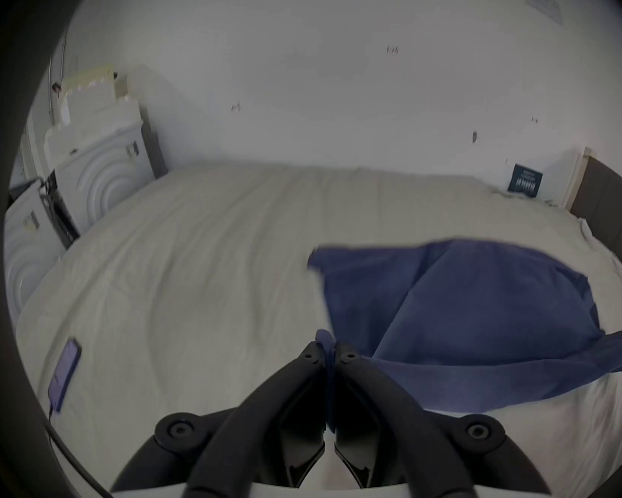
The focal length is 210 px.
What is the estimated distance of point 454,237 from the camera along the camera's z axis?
37.8 centimetres

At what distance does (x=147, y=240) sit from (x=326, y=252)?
448mm

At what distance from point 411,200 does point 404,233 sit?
0.544 feet

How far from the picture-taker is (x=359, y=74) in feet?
1.882

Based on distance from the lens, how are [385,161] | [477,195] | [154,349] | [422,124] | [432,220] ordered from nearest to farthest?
[154,349] < [432,220] < [477,195] < [422,124] < [385,161]

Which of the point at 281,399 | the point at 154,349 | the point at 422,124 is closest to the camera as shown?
the point at 281,399

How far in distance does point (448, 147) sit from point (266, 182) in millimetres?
680

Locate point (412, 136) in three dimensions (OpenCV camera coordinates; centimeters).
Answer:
(36.6, -42.2, 66.0)

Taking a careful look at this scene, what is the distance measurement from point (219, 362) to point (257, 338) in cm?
5.9

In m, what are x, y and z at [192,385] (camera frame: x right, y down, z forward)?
(-0.149, 0.165, 0.203)

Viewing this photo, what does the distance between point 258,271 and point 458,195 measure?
0.604 m

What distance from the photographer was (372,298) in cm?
27.8

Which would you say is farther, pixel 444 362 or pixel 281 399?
pixel 444 362

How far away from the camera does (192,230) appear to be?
0.459 m

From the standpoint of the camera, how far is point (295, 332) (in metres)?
0.256

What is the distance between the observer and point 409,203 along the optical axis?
1.631 feet

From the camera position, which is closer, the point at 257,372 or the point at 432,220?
the point at 257,372

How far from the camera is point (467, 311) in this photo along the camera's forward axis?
233 mm

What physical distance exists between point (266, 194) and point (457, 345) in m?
0.550

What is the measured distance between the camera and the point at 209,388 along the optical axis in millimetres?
201

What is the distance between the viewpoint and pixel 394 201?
50.9 centimetres

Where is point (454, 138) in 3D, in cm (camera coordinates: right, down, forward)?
(52.4, -41.7, 60.5)

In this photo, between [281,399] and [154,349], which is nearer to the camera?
[281,399]
